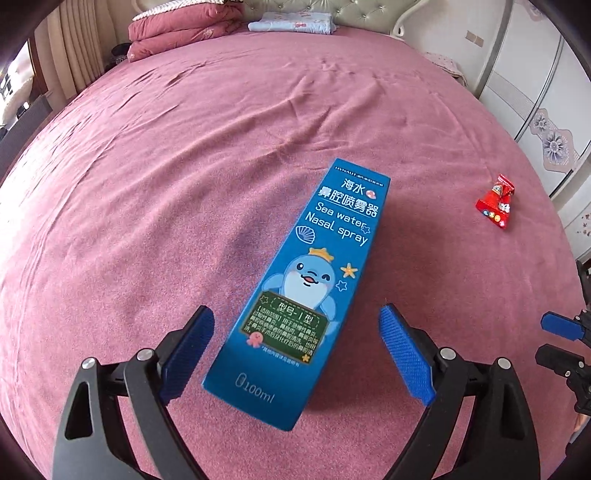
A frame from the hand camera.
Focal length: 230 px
Question: What depth would a depth sensor at the camera report for the spot at (x=454, y=107)? No need to be exact.
Answer: 37 cm

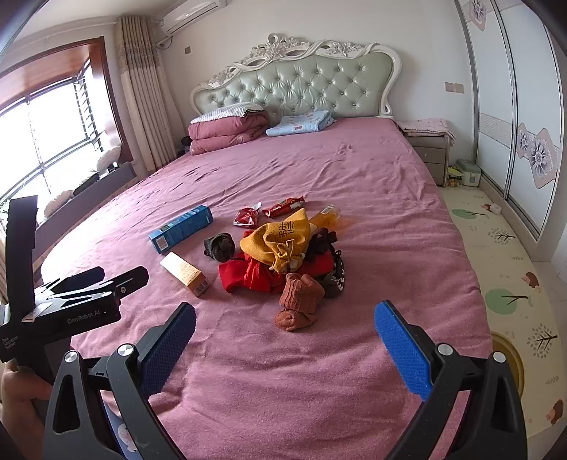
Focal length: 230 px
Question: What depth would a depth sensor at the camera report for the spot at (x=309, y=154)? No need to be exact.
Answer: 96 cm

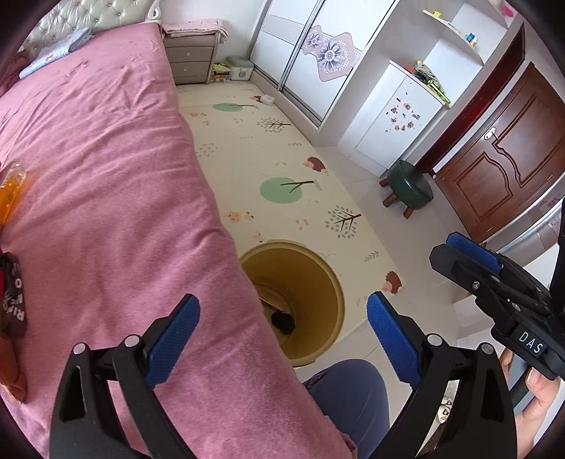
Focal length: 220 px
Question: What depth would a depth sensor at the camera report for the spot at (x=262, y=154)? No need to be exact.
Answer: 107 cm

